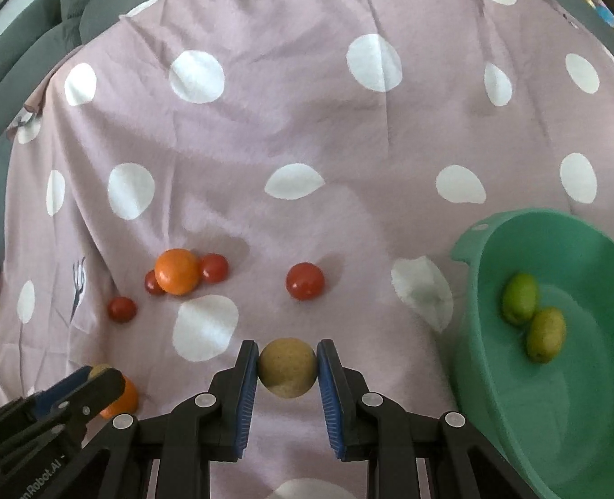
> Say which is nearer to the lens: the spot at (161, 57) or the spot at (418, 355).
the spot at (418, 355)
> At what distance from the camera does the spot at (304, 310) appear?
8.5 inches
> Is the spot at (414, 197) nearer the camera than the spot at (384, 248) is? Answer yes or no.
no
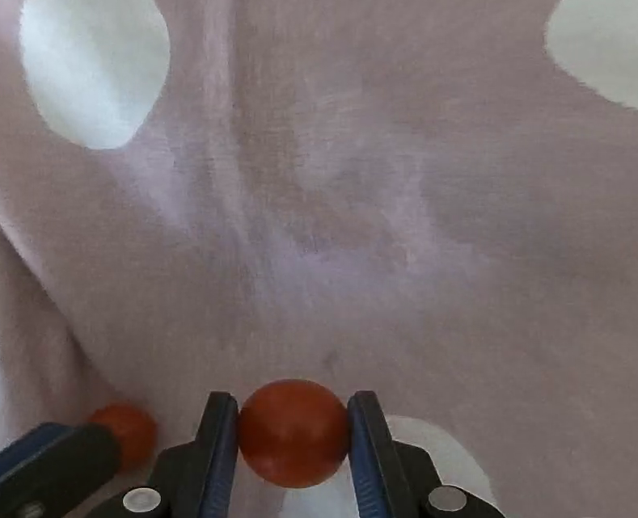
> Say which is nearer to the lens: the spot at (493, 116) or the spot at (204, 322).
the spot at (493, 116)
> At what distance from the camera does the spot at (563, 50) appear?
5.6 inches
